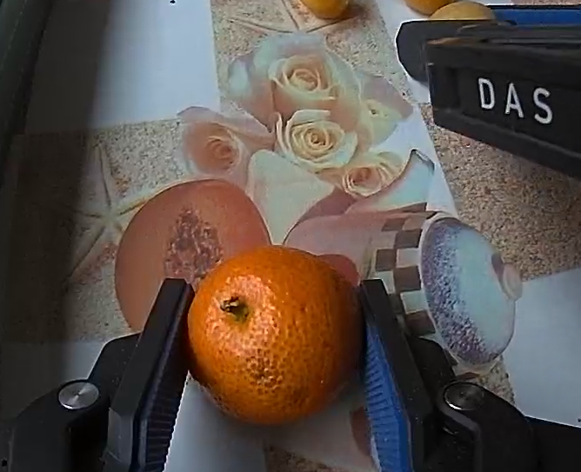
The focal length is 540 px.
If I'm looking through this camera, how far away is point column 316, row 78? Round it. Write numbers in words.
seventeen centimetres

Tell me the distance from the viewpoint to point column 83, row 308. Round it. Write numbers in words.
thirteen centimetres

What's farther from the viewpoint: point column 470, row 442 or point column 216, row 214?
point column 216, row 214

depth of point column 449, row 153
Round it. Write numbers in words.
sixteen centimetres

